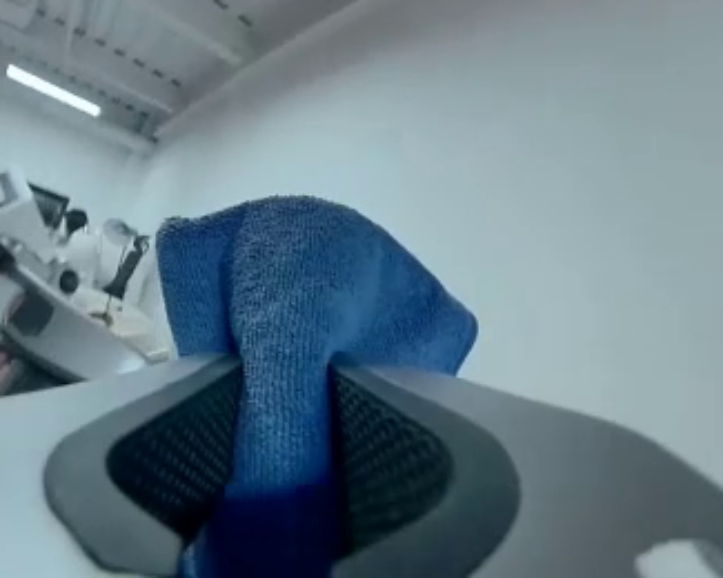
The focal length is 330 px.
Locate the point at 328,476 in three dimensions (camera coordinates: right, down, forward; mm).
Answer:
(-8, 58, 102)

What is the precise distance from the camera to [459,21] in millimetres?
911

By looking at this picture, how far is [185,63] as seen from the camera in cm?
230.6

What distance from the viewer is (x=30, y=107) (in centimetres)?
215.7

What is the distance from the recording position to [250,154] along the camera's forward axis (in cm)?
170.5

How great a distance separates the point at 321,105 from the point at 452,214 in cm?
82.9

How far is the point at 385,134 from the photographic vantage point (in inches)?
44.33

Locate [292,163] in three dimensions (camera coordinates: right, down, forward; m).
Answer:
(-0.314, -0.579, 1.463)

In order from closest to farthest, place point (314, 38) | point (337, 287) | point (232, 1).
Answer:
1. point (337, 287)
2. point (314, 38)
3. point (232, 1)

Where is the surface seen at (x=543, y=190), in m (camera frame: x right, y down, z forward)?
(0.473, -0.228, 0.807)

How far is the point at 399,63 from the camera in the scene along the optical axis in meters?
1.08

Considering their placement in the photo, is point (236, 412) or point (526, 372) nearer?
point (236, 412)

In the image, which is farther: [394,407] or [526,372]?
[526,372]

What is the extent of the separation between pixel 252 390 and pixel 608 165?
3.014ft

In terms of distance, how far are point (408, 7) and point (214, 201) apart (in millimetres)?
1582

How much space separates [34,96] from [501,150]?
4.37 metres

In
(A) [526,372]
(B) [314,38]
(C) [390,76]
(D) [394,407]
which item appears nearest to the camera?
(D) [394,407]

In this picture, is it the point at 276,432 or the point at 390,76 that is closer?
the point at 276,432

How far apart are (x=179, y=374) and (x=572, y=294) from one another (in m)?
0.88

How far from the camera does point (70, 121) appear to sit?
253.6cm

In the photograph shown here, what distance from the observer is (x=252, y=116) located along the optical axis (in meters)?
1.73

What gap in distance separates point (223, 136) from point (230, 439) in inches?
91.38

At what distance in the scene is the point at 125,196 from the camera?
3258mm
